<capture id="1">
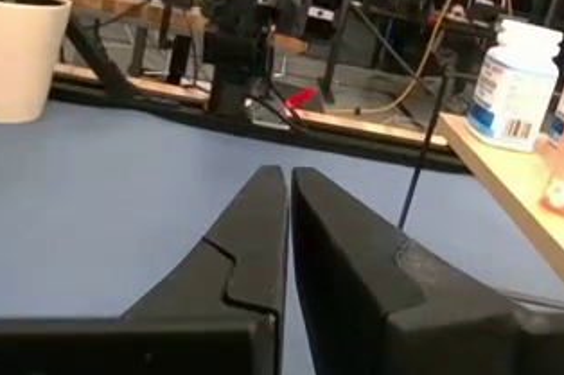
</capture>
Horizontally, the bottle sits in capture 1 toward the right.
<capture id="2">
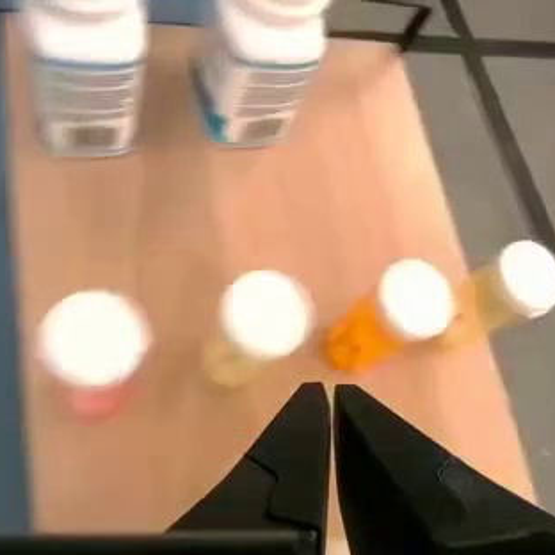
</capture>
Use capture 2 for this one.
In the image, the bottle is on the left.
